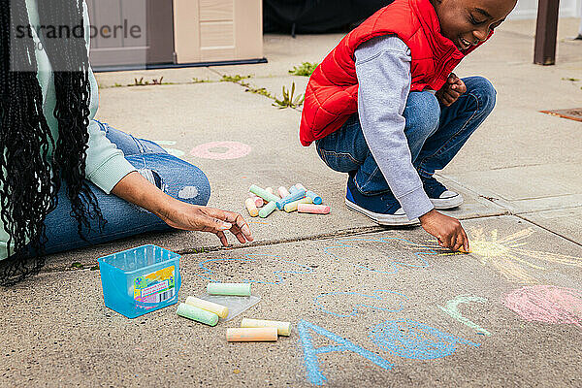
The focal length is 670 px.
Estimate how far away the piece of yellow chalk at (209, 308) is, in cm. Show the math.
Opposite edges: (185, 300), (228, 314)
Actual size ≈ 11.6 cm
Size in pixels = √((228 − 185)² + (314 − 300)²) = 45 px
Distance from the camera = focal length × actual size / size in pixels = 670 × 11.6 / 45 = 172.7 cm
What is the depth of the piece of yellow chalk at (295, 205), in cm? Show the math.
Opposite edges: (283, 210), (311, 199)
Actual size ≈ 10.8 cm
Size in pixels = √((311 − 283)² + (210 − 199)²) = 30 px
Distance from the camera = focal length × actual size / size in pixels = 670 × 10.8 / 30 = 241.2 cm
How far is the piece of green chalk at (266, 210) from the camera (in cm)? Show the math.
Opposite edges: (259, 217), (276, 202)
Actual size ≈ 8.1 cm
Size in pixels = √((276 − 259)² + (217 − 202)²) = 23 px
Distance from the camera = focal length × actual size / size in pixels = 670 × 8.1 / 23 = 236.0 cm
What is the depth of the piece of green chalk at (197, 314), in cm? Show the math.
Opposite edges: (176, 308), (218, 322)
Actual size ≈ 11.0 cm
Size in pixels = √((218 − 176)² + (322 − 308)²) = 44 px
Distance from the camera = focal length × actual size / size in pixels = 670 × 11.0 / 44 = 167.5 cm
